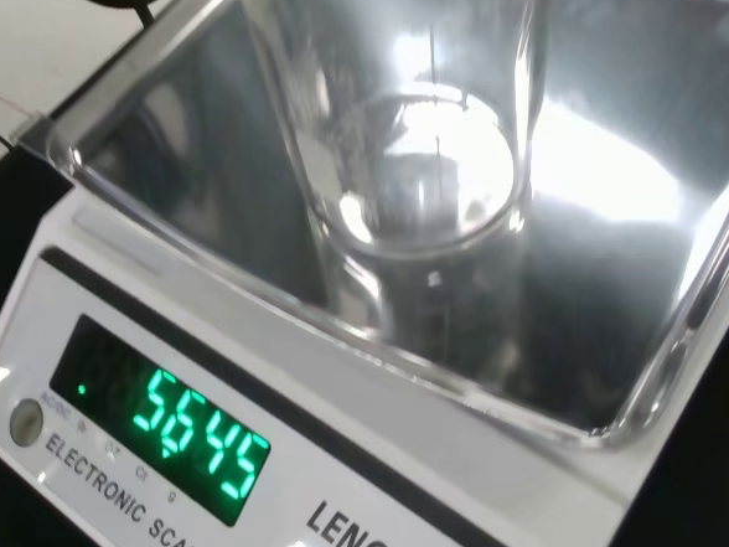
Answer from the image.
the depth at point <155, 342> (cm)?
About 21.7 cm.
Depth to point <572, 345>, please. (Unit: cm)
I'd estimate 18.2 cm.
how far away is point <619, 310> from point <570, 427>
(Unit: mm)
I get 32 mm.
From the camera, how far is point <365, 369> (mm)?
It's roughly 199 mm from the lens.
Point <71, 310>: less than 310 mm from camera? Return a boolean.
True
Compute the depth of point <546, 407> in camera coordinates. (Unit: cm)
About 17.5 cm.
